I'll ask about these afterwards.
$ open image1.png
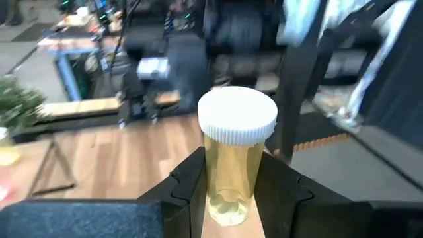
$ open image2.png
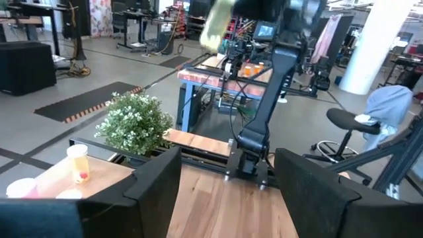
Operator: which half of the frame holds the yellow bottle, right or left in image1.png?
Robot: Left.
